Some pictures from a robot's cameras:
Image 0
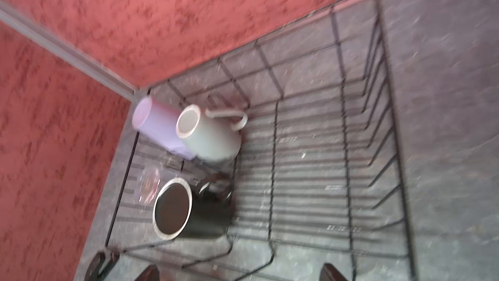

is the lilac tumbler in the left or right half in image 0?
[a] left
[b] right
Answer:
a
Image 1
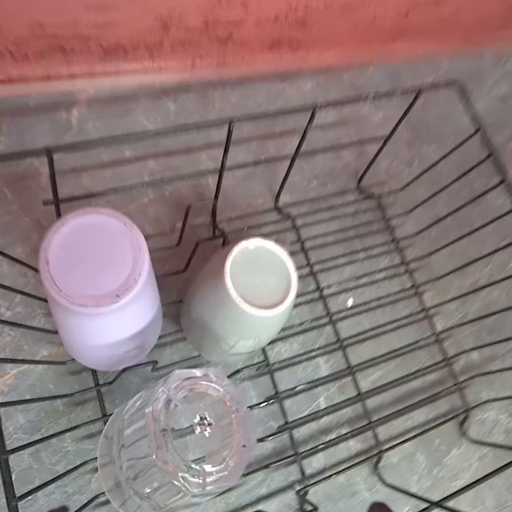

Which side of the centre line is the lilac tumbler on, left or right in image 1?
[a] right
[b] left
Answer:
b
